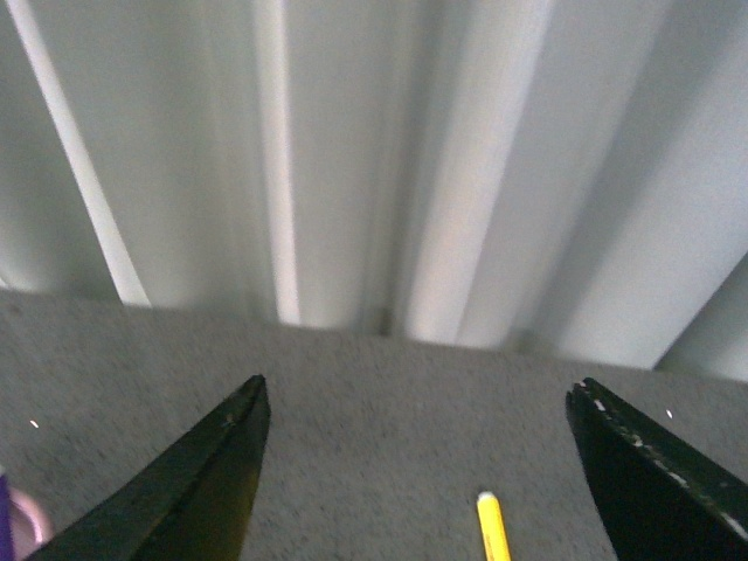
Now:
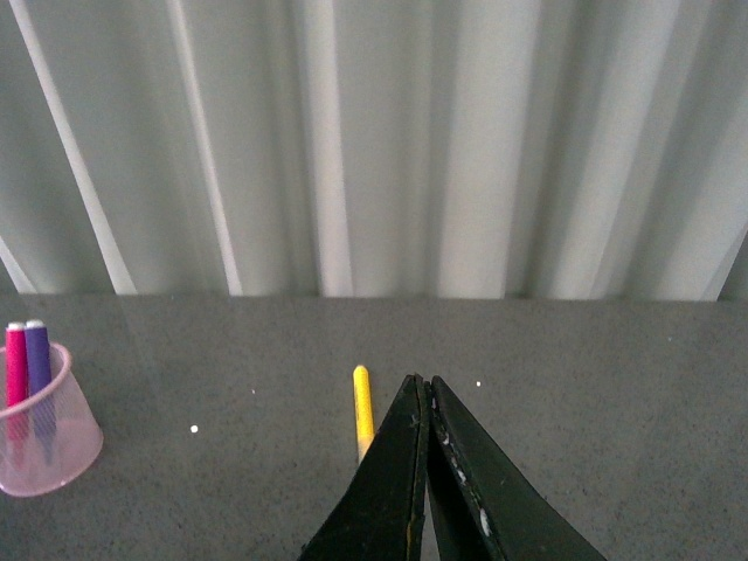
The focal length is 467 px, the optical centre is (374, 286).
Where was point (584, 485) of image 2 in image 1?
out of view
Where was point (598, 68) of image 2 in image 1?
out of view
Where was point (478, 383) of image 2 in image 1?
out of view
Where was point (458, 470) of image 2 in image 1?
on the gripper
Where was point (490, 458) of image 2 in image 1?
on the gripper
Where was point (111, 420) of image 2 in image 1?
out of view
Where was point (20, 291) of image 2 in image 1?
out of view
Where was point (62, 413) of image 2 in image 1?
out of view
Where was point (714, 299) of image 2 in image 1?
out of view
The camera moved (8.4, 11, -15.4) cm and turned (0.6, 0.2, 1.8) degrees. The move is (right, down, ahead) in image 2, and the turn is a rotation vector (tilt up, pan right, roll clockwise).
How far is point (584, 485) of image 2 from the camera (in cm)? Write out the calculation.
Match in image 1: out of view, so can't triangulate
Estimated depth ~ 39.0 cm
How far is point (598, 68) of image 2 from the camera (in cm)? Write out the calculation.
Match in image 1: out of view, so can't triangulate
Estimated depth ~ 50.8 cm
